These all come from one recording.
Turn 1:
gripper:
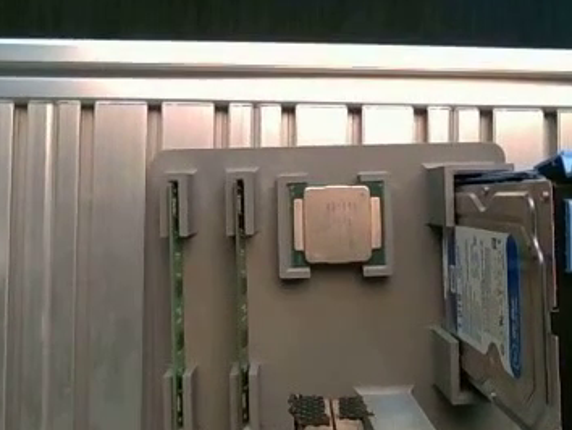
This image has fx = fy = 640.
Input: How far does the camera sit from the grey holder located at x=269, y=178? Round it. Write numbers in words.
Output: Thirty-seven centimetres
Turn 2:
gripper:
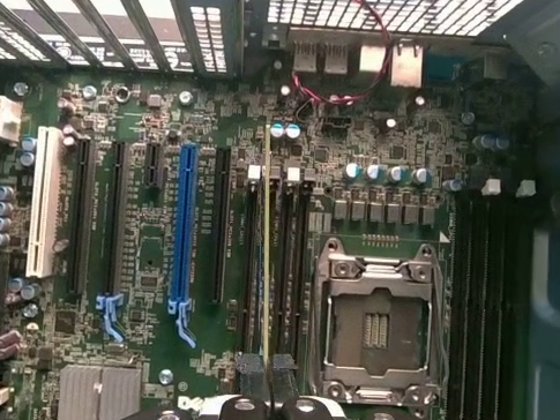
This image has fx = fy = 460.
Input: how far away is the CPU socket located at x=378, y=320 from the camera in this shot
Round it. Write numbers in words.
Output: Twenty-seven centimetres
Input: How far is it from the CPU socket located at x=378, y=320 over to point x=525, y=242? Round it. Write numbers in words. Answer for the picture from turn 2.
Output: Ten centimetres
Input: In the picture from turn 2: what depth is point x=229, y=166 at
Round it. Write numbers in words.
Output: Twenty-six centimetres
